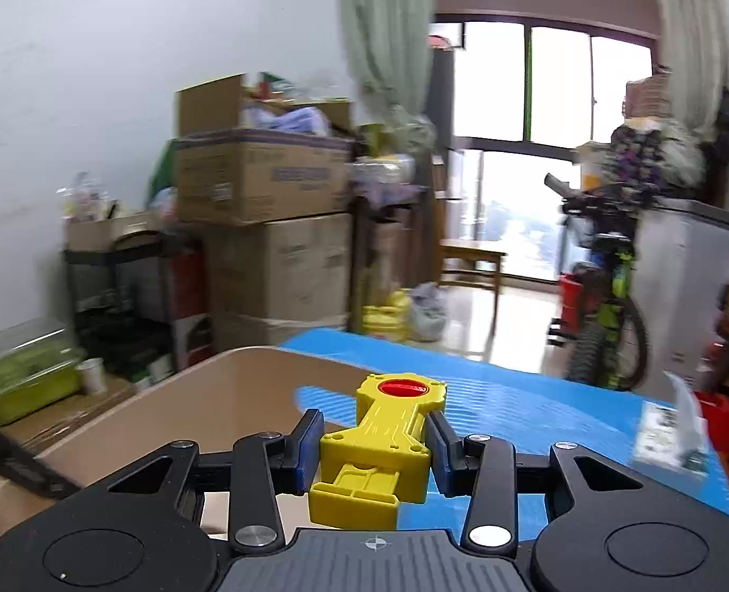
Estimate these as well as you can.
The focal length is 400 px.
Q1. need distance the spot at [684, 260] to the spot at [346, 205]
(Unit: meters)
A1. 1.19 m

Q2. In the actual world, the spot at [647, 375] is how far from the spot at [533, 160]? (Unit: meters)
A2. 2.15 m

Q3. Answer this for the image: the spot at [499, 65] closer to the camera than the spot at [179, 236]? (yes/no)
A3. No

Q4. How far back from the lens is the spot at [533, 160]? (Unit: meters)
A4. 2.85 m

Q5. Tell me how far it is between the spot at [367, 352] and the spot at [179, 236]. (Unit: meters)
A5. 0.76 m

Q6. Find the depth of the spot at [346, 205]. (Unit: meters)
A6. 1.28 m

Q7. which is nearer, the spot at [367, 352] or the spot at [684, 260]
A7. The spot at [367, 352]

